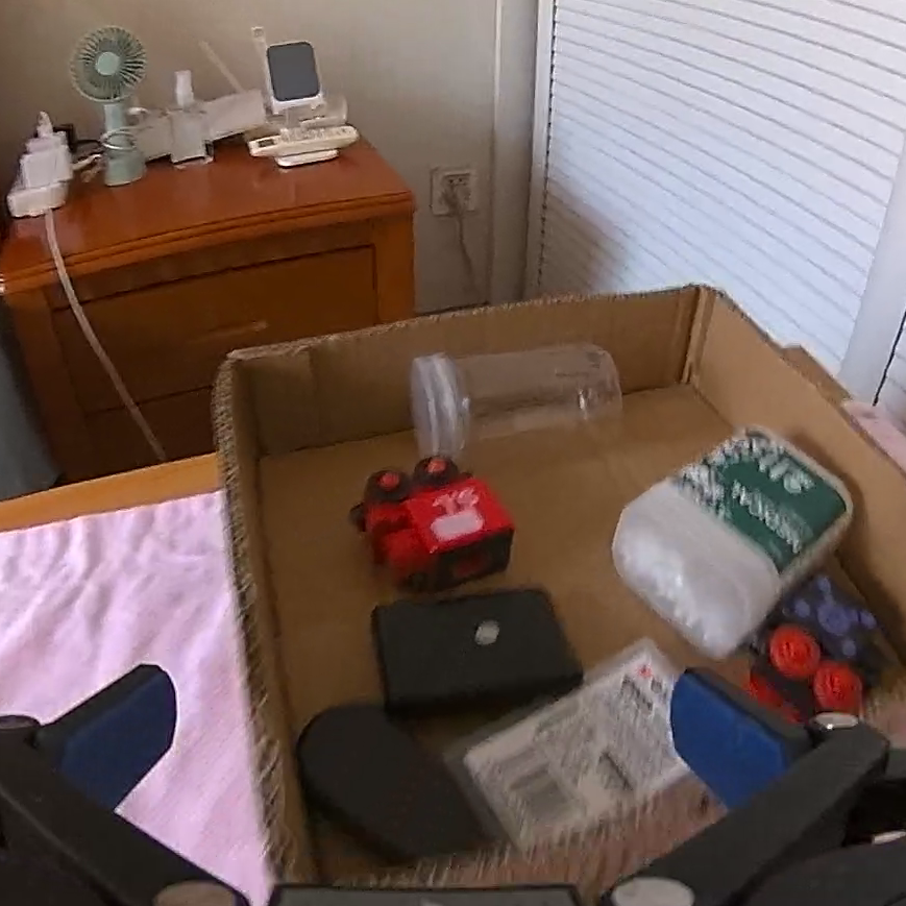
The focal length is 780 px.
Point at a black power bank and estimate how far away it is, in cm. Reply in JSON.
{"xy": [498, 647], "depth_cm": 26.6}
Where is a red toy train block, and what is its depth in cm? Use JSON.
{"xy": [435, 525], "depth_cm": 29.7}
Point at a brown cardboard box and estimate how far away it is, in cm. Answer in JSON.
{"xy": [308, 417], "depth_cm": 36.4}
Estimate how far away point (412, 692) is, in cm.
25.6
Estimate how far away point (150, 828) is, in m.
0.25
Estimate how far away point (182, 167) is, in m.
0.91
